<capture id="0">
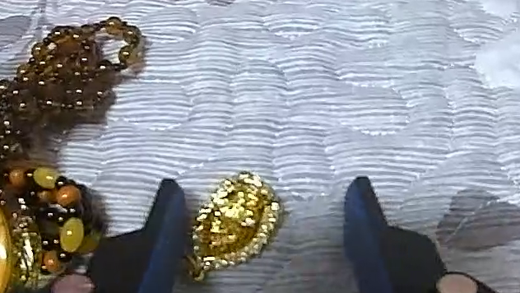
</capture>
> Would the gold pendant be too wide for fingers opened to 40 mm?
no
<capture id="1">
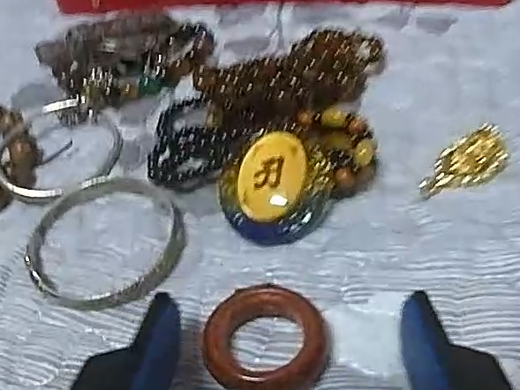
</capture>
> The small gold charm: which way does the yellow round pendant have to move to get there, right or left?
right
